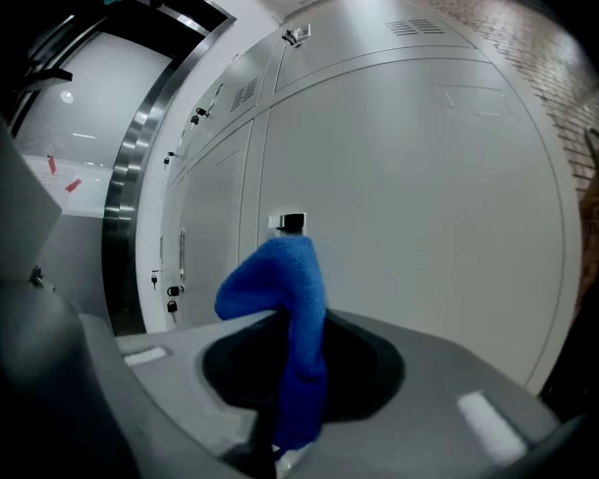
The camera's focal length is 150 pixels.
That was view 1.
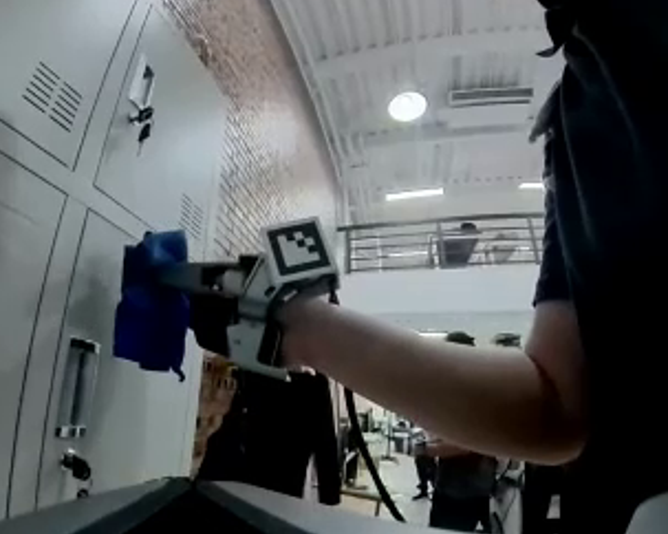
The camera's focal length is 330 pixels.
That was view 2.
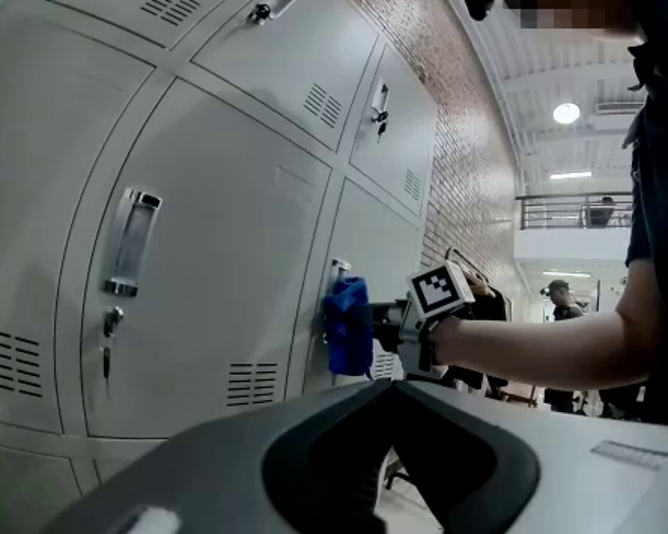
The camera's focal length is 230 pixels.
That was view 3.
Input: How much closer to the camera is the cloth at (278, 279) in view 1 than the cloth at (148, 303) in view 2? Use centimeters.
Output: 20.5
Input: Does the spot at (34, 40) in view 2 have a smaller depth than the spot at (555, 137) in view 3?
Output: yes
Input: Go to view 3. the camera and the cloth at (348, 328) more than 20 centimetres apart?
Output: yes
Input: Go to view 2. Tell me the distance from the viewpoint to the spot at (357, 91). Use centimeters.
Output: 510.6
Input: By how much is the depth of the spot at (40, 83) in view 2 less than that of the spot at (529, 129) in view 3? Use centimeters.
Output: 303.1
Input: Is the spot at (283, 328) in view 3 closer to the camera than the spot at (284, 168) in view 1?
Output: no
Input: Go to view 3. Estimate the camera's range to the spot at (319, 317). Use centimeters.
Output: 36.0
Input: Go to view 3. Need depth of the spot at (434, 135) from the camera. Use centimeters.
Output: 61.9
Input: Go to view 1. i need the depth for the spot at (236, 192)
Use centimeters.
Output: 17.5
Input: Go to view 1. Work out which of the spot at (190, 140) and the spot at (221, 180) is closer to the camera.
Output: spot at (221, 180)
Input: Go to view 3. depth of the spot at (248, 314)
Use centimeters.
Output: 29.2
